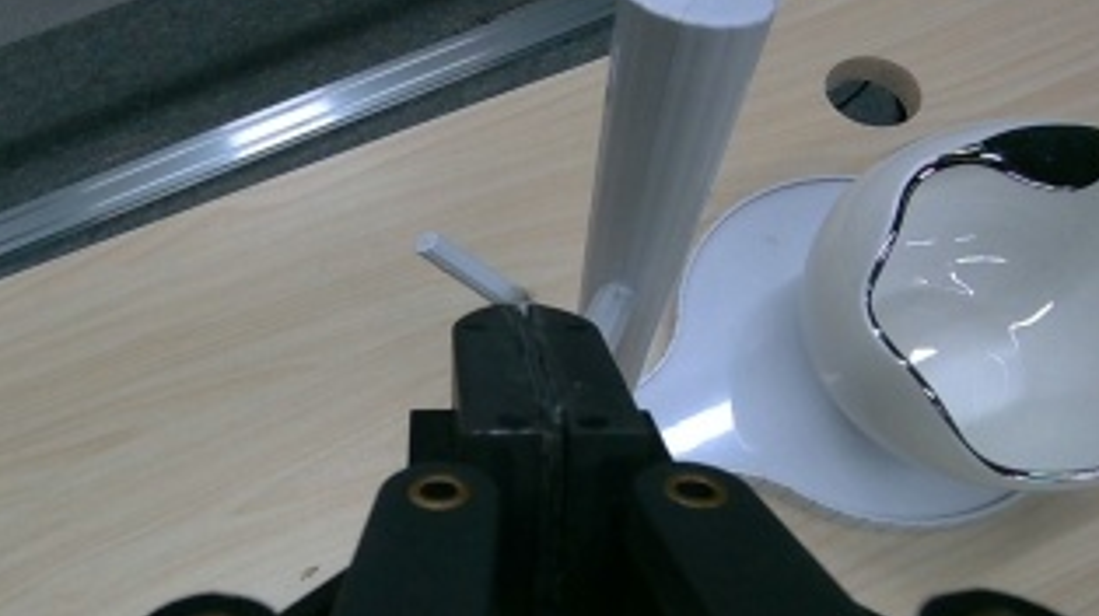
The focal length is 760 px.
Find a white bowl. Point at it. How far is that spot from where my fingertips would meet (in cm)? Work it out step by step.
Where the fingertips would meet: at (523, 366), depth ≈ 11.4 cm
White bowl: at (1002, 295), depth ≈ 31.4 cm
Ahead = object depth - fingertip depth = 31.4 - 11.4 = 20.0 cm
Right of the fingertips ≈ 21.7 cm
Down from the fingertips ≈ -1.6 cm
Total distance = sqrt(ahead^2 + right^2 + down^2) = sqrt(20.0^2 + 21.7^2 + (-1.6)^2) = 29.6 cm
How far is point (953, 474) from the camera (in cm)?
26.4
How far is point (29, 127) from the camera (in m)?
1.35
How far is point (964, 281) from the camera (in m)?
0.32
